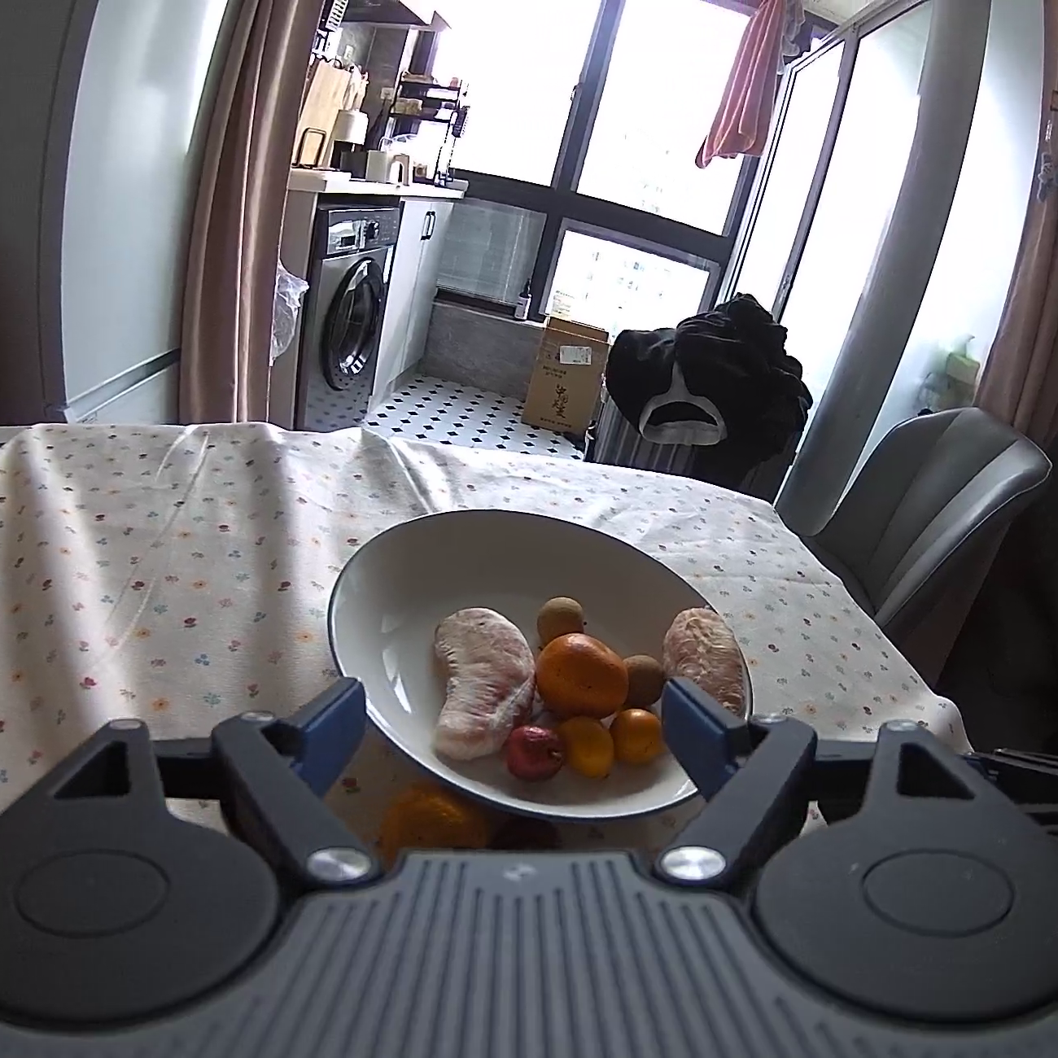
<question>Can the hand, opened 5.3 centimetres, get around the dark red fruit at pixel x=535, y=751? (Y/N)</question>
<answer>Y.</answer>
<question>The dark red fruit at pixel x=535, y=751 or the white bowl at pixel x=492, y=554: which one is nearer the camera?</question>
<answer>The dark red fruit is nearer the lens.</answer>
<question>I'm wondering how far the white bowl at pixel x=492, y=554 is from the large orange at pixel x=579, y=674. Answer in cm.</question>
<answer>Somewhere around 10.8 centimetres.</answer>
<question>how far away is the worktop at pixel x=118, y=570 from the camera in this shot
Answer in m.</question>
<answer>0.292 metres, roughly.</answer>
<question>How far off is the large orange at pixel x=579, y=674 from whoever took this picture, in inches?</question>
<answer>About 10.5 inches from the camera.</answer>
